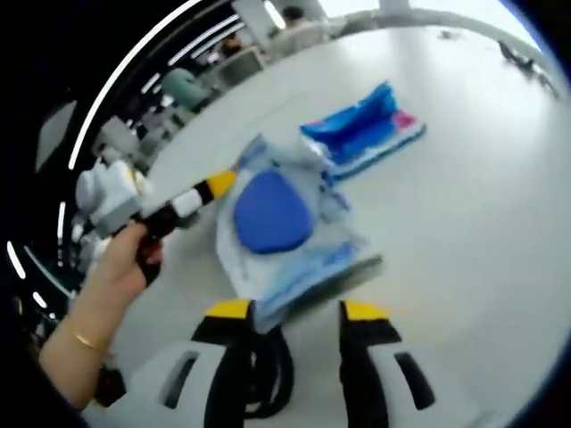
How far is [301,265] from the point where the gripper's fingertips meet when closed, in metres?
0.023

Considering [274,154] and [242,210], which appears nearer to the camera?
[242,210]

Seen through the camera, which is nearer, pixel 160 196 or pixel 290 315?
pixel 290 315

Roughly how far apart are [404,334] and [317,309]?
2.61 inches

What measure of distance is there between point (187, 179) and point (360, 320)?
0.402 metres

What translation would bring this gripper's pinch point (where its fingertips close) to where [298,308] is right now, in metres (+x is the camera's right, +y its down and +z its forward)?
(-0.007, 0.014, 0.005)

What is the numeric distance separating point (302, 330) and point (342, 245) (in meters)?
0.069

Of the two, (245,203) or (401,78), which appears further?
(401,78)

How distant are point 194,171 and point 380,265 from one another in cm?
38.3

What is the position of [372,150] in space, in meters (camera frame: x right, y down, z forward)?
(0.078, -0.066, 0.166)

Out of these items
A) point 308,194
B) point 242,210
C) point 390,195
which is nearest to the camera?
point 390,195

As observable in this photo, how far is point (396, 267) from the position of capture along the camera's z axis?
11.5cm

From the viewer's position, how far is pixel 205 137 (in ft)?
1.491

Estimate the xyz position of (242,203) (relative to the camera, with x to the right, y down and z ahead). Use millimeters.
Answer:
(-55, -15, 199)

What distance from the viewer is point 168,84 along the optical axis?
61.54 inches

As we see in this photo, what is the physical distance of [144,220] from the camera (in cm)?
14.0

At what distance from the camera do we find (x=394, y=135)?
0.162 m

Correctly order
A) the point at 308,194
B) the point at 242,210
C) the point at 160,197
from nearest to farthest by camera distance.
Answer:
the point at 308,194 < the point at 242,210 < the point at 160,197

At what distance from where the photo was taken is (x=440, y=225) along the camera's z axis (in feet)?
0.365

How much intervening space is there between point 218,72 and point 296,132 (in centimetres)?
152.5

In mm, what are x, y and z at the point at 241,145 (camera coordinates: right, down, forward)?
(-91, -127, 308)

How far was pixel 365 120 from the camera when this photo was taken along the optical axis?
176mm

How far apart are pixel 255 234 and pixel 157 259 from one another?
0.121 metres

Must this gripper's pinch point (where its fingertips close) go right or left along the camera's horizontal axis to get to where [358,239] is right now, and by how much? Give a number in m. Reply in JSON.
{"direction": "right", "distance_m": 0.035}

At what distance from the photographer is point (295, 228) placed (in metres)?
0.155

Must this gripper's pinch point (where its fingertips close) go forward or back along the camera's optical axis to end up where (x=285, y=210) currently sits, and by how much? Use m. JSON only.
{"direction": "forward", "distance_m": 0.041}

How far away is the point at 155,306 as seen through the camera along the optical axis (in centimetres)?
21.3
